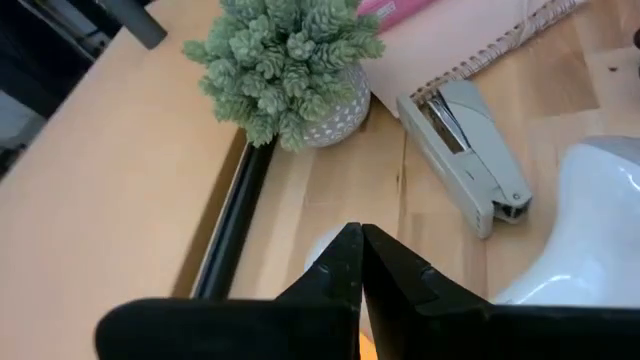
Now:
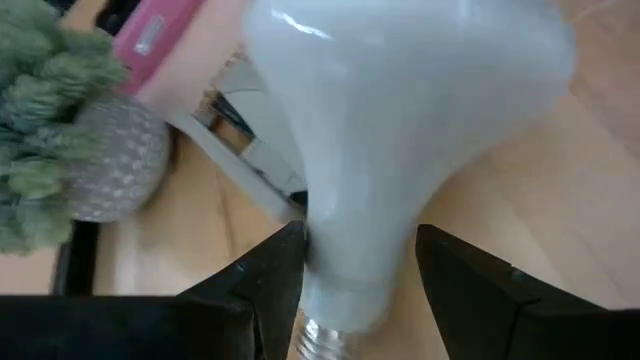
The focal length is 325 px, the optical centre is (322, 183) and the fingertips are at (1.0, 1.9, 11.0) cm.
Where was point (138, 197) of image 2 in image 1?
[334, 139]
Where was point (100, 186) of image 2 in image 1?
[323, 123]
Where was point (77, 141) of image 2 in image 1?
[341, 92]
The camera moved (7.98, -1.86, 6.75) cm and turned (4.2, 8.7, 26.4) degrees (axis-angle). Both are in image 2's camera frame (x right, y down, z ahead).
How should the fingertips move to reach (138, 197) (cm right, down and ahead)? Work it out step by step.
In image 1: (334, 139)
Lens distortion: small
With the camera's turn undone = (334, 139) rotated by (-4.2, -8.7, -26.4) degrees = (271, 172)
Disparity in x = 271 - 138 = 133 px
Pixels from centre = 271 - 322 = -51 px
Depth = (focal length * move right - pixels from centre * move ahead) / disparity = (325 * 7.98 - (-51) * 6.75) / 133 = (2593.5 - (-344.25)) / 133 = 2937.75 / 133 = 22.1 cm
Right of the camera: about -12.7 cm
Down from the camera: about 1.0 cm
From the fingertips = (right, down, depth) - fingertips = (-12.7, 1.0, 22.1) - (1.0, 1.9, 11.0) = (-13.7, -0.9, 11.1) cm
If I closed now, would that point be between the fingertips? no
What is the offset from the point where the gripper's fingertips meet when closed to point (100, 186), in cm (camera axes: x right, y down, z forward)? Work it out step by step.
In image 1: (323, 123)
Lens distortion: small
With the camera's turn undone = (323, 123) rotated by (-4.2, -8.7, -26.4) degrees = (254, 163)
Disparity in x = 254 - 100 = 154 px
Pixels from centre = 254 - 322 = -68 px
Depth = (focal length * move right - pixels from centre * move ahead) / disparity = (325 * 7.98 - (-68) * 6.75) / 154 = (2593.5 - (-459)) / 154 = 3052.5 / 154 = 19.8 cm
Right of the camera: about -13.7 cm
Down from the camera: about 0.2 cm
From the fingertips = (right, down, depth) - fingertips = (-13.7, 0.2, 19.8) - (1.0, 1.9, 11.0) = (-14.7, -1.7, 8.8) cm
If I closed now, would that point be between the fingertips? no
